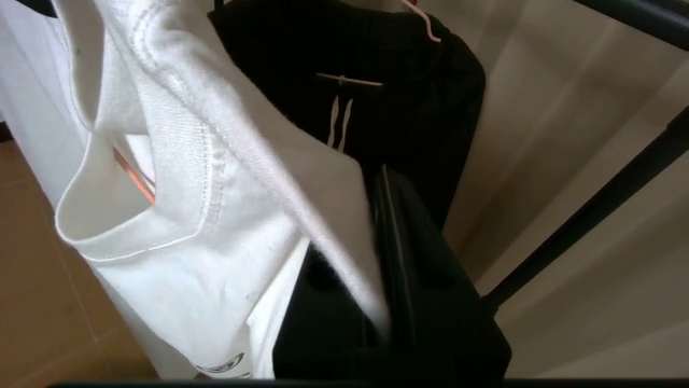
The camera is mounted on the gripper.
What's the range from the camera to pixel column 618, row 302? 0.58 meters
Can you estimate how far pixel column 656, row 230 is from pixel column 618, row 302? 0.17 meters
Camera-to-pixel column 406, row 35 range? 0.50 meters
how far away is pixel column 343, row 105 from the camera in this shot 0.56 meters
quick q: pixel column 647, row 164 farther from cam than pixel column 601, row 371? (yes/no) no
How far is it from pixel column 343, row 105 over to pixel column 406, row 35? 0.14 meters
